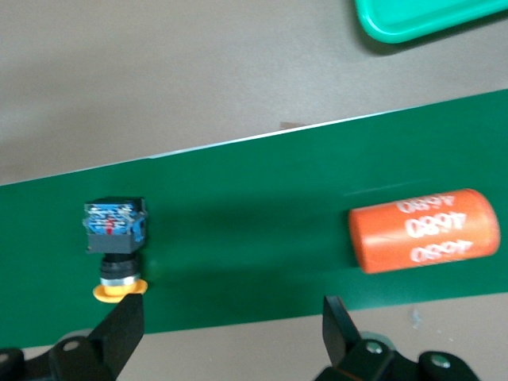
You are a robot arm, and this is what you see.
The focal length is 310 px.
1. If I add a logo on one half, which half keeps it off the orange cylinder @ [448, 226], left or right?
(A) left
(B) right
A
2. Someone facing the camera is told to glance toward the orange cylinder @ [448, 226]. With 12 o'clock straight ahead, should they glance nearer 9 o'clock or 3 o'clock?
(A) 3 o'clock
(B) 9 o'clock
B
